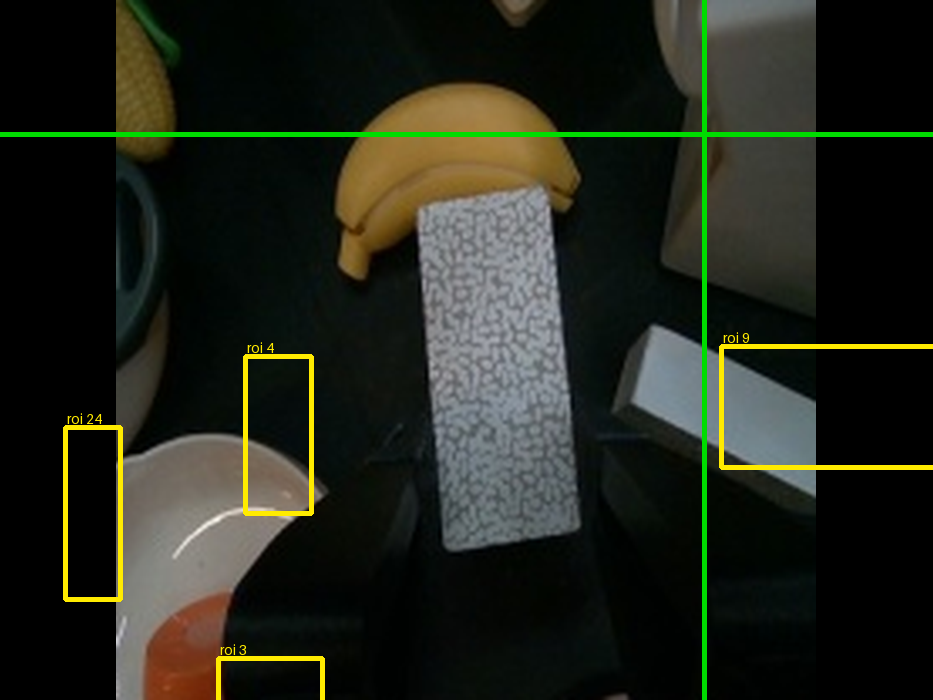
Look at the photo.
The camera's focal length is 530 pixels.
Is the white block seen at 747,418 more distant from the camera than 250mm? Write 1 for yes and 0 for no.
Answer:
0
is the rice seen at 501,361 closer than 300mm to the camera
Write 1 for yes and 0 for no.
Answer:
1
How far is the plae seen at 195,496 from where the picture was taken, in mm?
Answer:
195mm
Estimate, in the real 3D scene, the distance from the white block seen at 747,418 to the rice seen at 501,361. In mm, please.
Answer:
87mm
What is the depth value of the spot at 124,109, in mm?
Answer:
200mm
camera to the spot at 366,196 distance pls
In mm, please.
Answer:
194mm
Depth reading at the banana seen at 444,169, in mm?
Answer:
187mm
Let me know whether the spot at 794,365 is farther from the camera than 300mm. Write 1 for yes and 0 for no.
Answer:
0
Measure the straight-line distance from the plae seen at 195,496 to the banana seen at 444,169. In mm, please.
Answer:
128mm
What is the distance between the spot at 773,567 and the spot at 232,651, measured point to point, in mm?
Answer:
75mm
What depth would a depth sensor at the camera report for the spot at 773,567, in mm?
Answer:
72mm
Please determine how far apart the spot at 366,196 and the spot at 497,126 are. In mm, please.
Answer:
51mm
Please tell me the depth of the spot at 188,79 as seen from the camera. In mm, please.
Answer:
240mm
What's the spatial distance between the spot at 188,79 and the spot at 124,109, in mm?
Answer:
47mm
